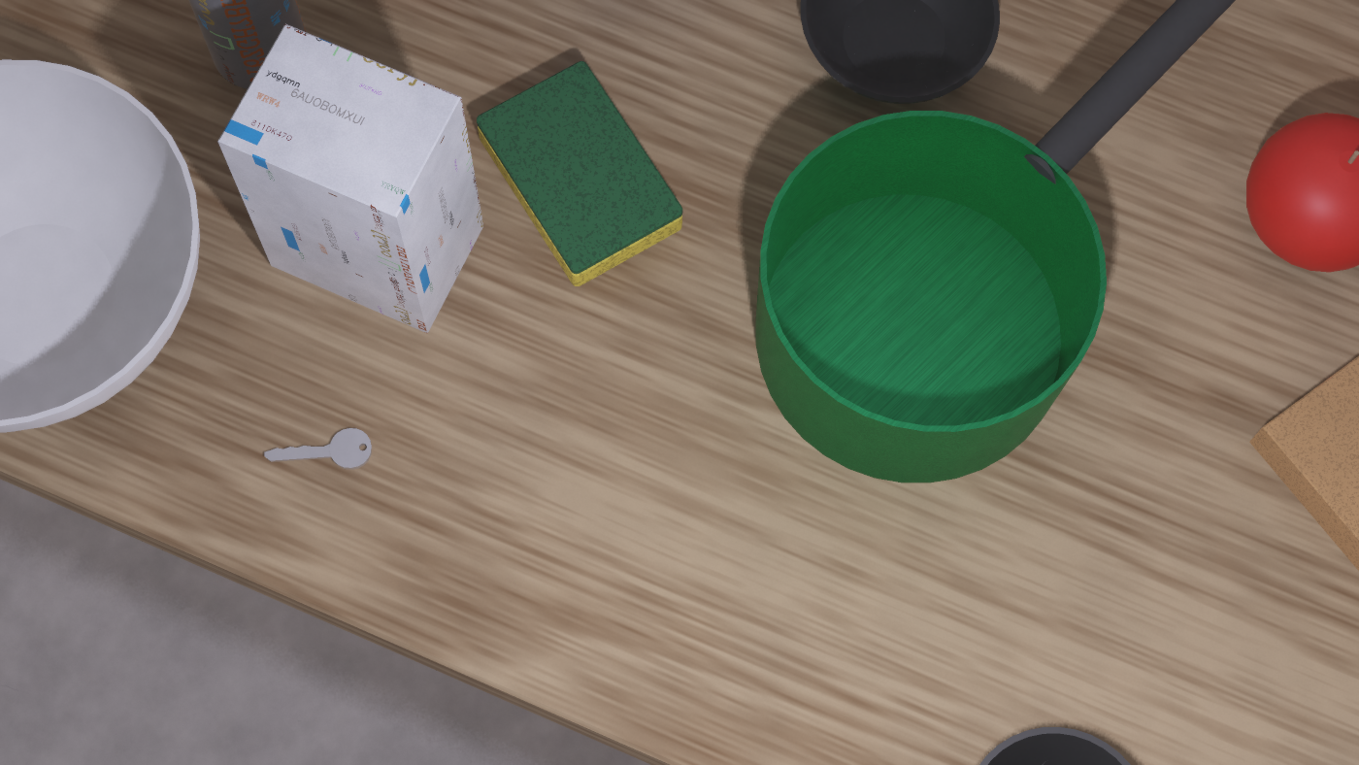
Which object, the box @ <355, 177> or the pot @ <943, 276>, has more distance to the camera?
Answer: the pot
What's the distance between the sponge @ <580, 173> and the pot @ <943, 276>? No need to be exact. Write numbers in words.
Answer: twenty centimetres
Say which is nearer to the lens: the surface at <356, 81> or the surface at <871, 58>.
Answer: the surface at <356, 81>
